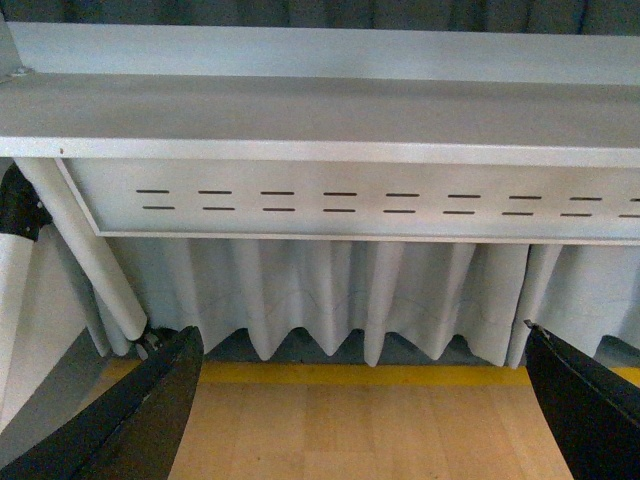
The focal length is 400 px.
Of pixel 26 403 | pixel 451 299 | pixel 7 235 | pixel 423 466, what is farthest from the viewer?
pixel 451 299

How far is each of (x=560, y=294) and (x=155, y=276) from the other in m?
0.743

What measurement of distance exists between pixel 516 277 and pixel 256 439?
0.526 metres

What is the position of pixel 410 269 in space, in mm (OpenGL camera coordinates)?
(178, -47, -784)

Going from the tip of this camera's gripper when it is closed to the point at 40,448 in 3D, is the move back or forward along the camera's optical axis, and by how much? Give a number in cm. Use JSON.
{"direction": "back", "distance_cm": 3.9}

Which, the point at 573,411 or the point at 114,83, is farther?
the point at 114,83

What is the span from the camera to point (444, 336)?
2.514 feet

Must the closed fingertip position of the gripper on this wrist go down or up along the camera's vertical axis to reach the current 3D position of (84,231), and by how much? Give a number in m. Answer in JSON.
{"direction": "up", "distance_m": 0.041}

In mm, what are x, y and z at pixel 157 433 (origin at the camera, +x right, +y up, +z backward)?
(-32, -37, -78)

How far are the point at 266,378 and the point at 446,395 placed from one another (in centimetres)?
33.9

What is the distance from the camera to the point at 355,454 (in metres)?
0.662

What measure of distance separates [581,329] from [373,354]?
38.4 cm

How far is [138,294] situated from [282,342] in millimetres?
293

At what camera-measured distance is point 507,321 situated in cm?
70.9

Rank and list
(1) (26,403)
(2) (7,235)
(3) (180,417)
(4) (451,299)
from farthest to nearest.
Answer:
(4) (451,299), (1) (26,403), (2) (7,235), (3) (180,417)

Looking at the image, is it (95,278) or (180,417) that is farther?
(95,278)

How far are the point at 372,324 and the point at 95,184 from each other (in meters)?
0.521

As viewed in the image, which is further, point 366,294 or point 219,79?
point 366,294

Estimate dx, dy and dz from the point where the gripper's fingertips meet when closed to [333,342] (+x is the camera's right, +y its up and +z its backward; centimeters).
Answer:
(1.8, -16.6, -67.4)

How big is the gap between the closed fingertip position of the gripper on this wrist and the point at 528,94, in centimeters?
53.6

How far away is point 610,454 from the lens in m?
0.073

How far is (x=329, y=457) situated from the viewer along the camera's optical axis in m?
0.659

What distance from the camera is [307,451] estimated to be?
0.664m

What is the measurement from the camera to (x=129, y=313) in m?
0.685

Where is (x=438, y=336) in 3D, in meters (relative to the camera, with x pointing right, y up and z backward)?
(0.228, -0.174, -0.764)

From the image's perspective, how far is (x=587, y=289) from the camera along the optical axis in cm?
70.7

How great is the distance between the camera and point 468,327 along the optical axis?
77.3 cm
